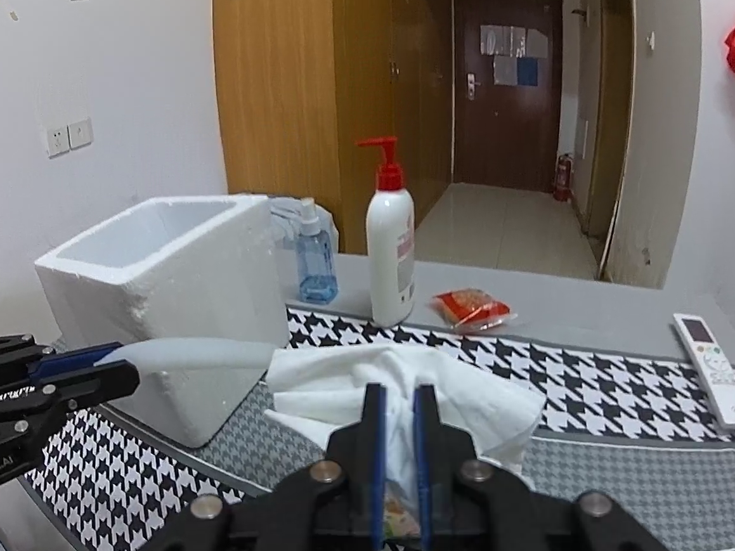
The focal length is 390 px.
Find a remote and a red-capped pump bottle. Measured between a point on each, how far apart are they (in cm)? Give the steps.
Remote: pixel (709, 354), depth ≈ 32.5 cm
Red-capped pump bottle: pixel (389, 213), depth ≈ 37.1 cm
Gap in the image plane ≈ 38.2 cm
Depth gap = 37.1 − 32.5 = 4.6 cm
Straight-line distance = √(gap in the image plane² + depth gap²) = √(38.2² + 4.6²) = 38.5 cm
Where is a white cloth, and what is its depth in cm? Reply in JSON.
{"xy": [319, 385], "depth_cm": 14.3}
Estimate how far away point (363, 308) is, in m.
0.468
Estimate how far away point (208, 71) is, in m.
1.325
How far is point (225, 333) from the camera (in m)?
0.300
